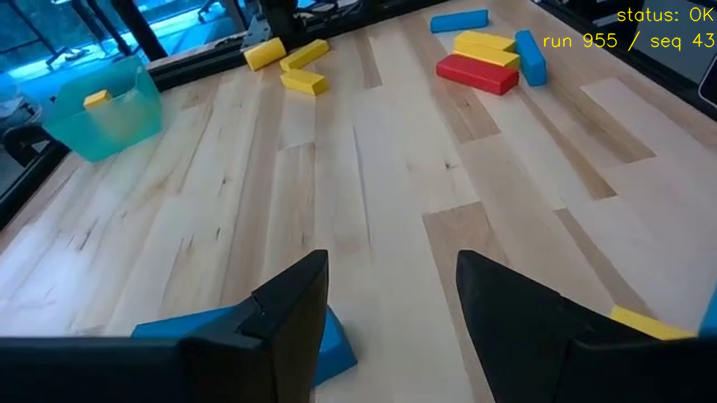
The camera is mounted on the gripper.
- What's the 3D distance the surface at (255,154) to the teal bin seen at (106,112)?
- 9.5 inches
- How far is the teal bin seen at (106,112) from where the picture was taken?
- 18.9 inches
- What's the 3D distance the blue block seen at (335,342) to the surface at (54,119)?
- 20.6 inches
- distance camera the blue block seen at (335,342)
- 7.7 inches
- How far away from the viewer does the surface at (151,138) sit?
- 20.2 inches
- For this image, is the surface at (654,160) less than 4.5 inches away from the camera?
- No
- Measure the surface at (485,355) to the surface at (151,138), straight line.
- 21.8 inches
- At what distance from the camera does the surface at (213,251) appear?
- 12.5 inches
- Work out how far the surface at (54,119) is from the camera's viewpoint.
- 18.9 inches
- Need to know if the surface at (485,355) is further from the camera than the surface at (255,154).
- No
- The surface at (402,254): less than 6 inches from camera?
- No
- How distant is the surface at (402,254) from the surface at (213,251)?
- 6.6 inches
